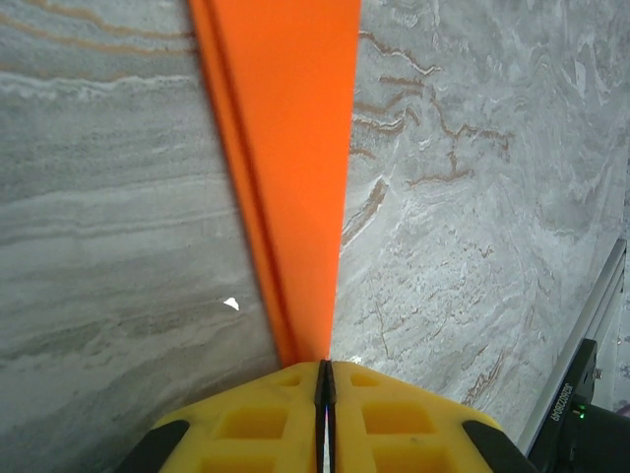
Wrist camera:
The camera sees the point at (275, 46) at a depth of 7.8 cm.
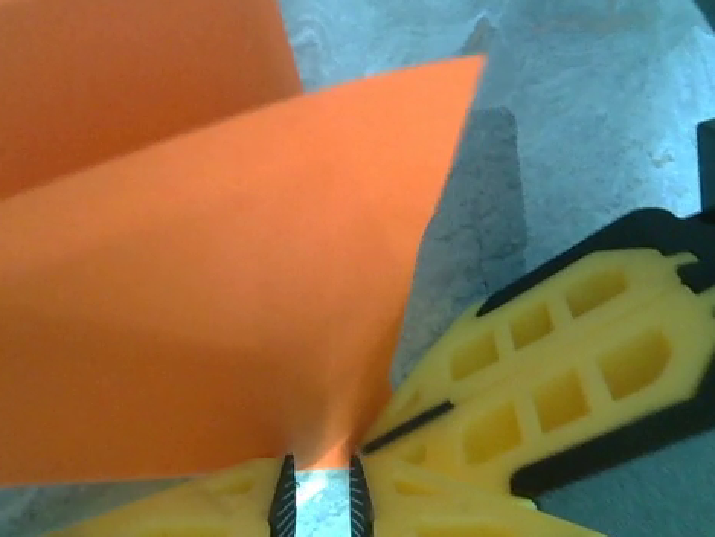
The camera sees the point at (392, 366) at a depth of 11.5 cm.
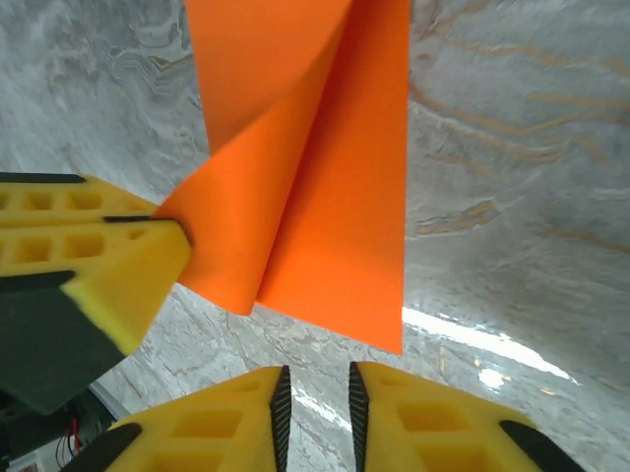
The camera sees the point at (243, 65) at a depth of 15.5 cm.
